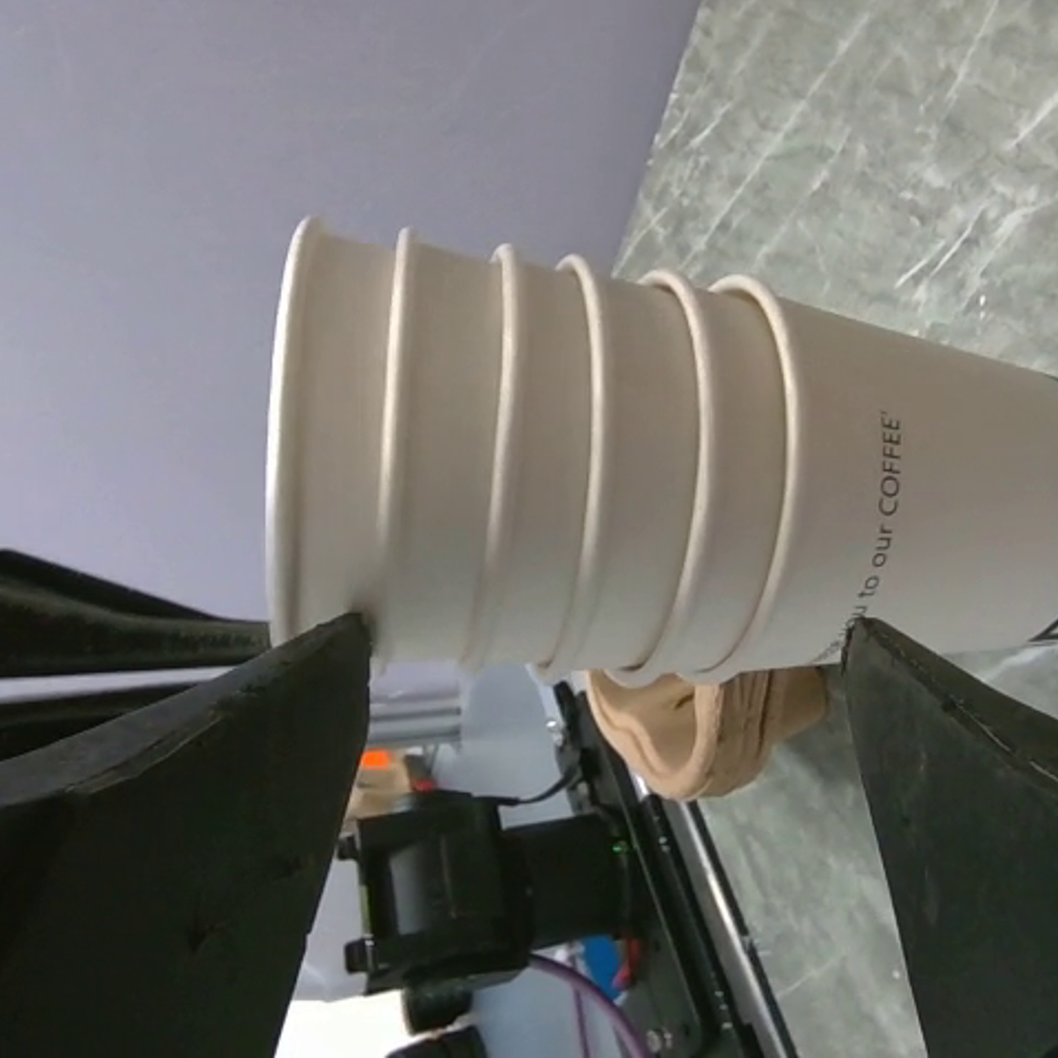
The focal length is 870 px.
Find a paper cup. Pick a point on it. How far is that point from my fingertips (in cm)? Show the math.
Where the fingertips would meet: at (611, 630), depth ≈ 14.9 cm
Paper cup: at (738, 510), depth ≈ 14.5 cm
Forward = object depth − fingertip depth = 14.5 − 14.9 = -0.4 cm
Right of the fingertips ≈ 2.1 cm
Down from the fingertips ≈ -2.0 cm
Distance = √(forward² + right² + down²) = √((-0.4)² + 2.1² + (-2.0)²) = 2.9 cm
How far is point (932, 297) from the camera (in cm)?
28.3
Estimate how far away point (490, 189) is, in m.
0.486
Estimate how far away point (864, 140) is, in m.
0.313
